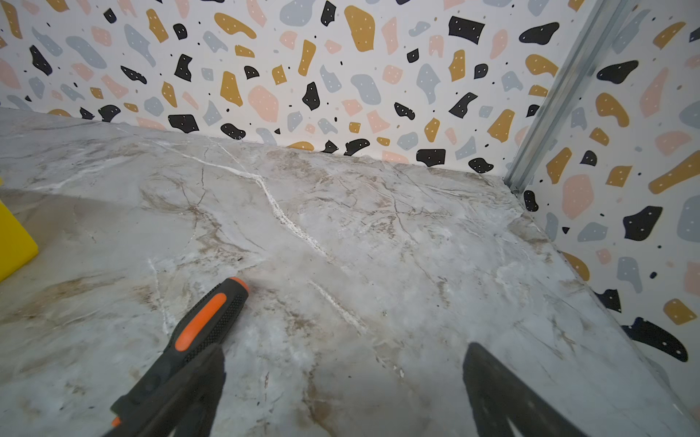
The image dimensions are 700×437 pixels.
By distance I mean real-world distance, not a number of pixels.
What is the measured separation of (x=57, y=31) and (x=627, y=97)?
2.833ft

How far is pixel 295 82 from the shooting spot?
1.421ft

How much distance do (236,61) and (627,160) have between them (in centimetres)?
58.4

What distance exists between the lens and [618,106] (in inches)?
12.91

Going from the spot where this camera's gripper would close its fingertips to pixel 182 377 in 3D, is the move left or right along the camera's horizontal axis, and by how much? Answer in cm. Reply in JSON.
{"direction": "left", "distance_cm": 4.8}

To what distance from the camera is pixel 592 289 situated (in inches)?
13.03

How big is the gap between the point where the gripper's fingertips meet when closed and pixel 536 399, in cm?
6.0

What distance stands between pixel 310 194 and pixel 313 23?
0.256 metres

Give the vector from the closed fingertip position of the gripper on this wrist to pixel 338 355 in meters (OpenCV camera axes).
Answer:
(-0.003, 0.051, 0.095)

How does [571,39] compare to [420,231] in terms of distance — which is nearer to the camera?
[420,231]

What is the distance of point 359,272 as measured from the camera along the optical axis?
9.99 inches

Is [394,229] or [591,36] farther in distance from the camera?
[591,36]

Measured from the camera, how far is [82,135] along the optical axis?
1.336ft

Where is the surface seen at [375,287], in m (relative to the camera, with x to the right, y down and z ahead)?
(0.030, 0.066, 0.241)

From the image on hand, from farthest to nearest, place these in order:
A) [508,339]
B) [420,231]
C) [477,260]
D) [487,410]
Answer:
[420,231] > [477,260] > [508,339] > [487,410]

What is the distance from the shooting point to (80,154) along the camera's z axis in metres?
0.364

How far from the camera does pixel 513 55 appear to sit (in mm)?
387

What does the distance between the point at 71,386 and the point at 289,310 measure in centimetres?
14.2

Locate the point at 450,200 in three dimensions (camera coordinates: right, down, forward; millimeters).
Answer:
(163, -23, 379)

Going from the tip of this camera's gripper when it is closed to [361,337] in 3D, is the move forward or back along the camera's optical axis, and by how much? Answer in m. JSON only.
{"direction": "forward", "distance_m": 0.108}

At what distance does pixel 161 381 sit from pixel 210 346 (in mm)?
98

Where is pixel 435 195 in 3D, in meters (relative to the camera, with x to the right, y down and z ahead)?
(0.142, -0.030, 0.384)

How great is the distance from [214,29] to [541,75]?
53.5cm

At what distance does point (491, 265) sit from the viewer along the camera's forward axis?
0.281 m

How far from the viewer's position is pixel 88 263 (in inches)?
8.95

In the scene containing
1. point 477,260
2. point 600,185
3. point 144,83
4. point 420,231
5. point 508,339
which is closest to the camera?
point 508,339

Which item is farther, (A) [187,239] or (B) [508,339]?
(A) [187,239]
